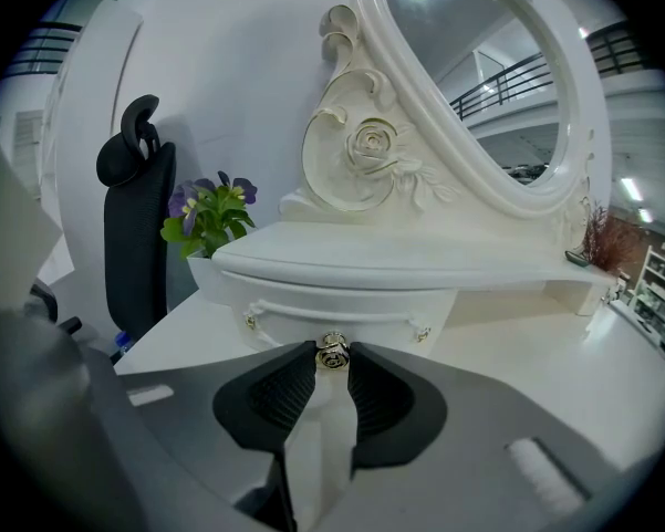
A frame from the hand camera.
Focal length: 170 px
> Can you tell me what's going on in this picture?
A gripper with black fingers is at the knob of a drawer on a white vanity with an ornate mirror, with a potted purple flower and a black office chair nearby.
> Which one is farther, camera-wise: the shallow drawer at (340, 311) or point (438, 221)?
Point (438, 221) is further.
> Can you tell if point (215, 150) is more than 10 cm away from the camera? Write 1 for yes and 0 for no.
1
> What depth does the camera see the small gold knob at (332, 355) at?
Somewhere near 10.4 cm.
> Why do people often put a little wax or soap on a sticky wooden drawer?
It reduces friction so the drawer slides more easily.
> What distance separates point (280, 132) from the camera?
Estimated at 25.1 cm.
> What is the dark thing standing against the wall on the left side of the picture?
A black office chair
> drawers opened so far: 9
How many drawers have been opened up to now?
So far, 9 drawers have been opened.
